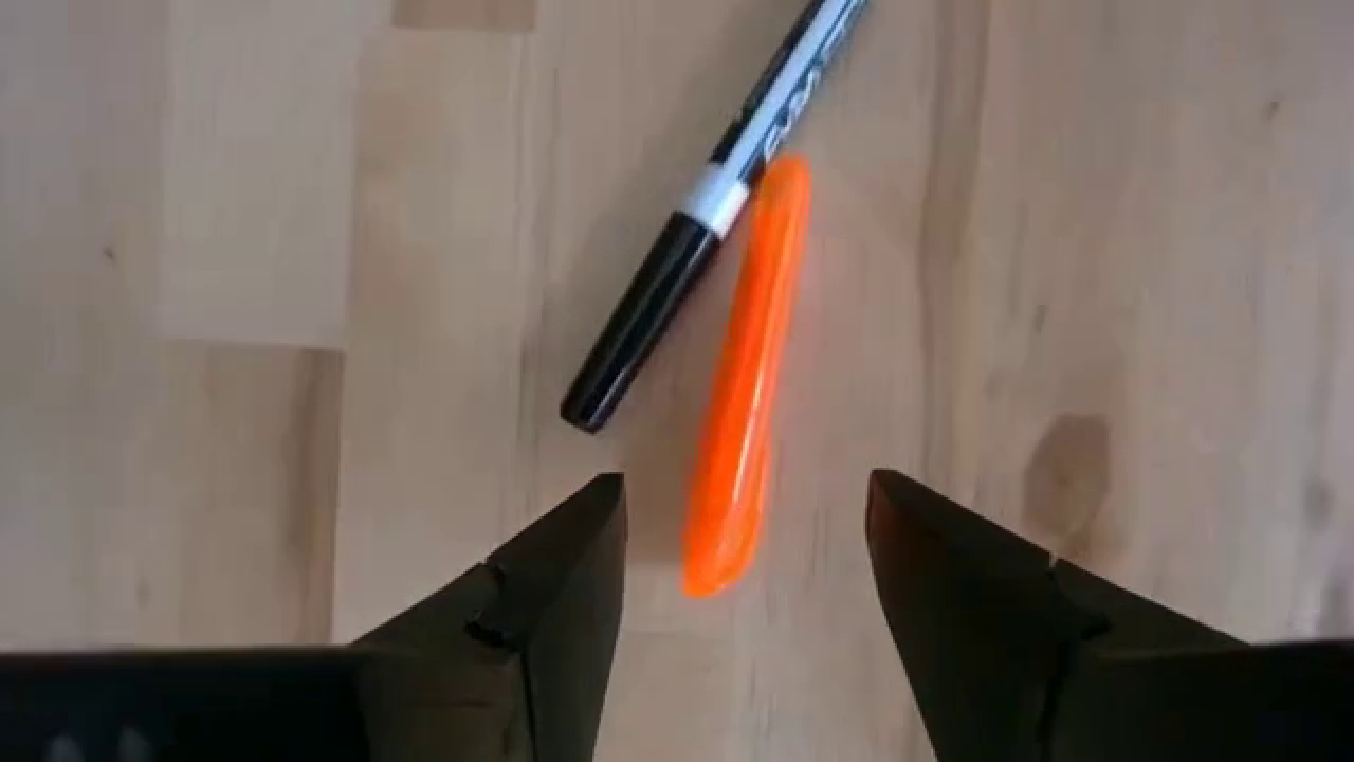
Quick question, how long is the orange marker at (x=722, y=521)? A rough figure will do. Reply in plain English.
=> My estimate is 88 mm.
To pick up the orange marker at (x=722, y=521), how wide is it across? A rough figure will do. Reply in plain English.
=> 11 mm, roughly.
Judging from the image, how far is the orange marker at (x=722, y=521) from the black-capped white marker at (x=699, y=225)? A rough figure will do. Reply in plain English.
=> They're about 58 mm apart.
